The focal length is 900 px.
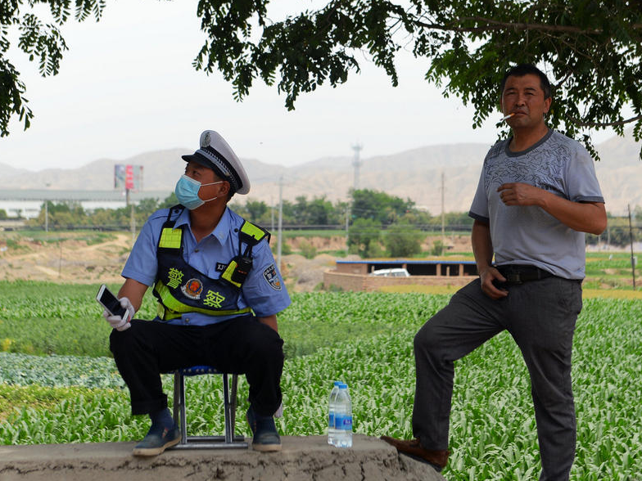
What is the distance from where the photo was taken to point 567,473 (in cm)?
407

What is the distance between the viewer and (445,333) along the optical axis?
4.08m

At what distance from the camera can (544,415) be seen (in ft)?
13.4

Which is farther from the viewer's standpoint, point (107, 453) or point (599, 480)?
point (599, 480)

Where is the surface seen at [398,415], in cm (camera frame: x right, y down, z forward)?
(71, 160, 824)

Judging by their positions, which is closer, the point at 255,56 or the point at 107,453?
the point at 107,453

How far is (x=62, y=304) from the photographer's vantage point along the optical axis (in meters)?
30.8

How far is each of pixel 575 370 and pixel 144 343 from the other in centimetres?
896

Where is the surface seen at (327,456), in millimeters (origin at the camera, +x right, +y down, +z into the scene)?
(28, 966, 4045)

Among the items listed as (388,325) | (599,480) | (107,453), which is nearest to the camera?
(107,453)

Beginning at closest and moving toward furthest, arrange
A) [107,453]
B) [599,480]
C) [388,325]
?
[107,453], [599,480], [388,325]

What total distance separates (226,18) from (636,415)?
5105 millimetres

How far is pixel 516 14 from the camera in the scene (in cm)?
686

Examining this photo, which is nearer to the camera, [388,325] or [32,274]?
[388,325]

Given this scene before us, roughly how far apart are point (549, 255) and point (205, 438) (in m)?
1.80

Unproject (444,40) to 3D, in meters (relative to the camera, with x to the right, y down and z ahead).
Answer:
(0.93, -1.51, 6.80)

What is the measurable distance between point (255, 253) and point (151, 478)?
1067 millimetres

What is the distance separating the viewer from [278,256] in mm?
60084

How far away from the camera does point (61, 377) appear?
13.9 m

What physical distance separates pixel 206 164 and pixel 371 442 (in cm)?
152

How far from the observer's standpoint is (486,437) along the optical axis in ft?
23.2

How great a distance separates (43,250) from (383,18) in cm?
7211

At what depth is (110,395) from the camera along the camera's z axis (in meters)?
11.1
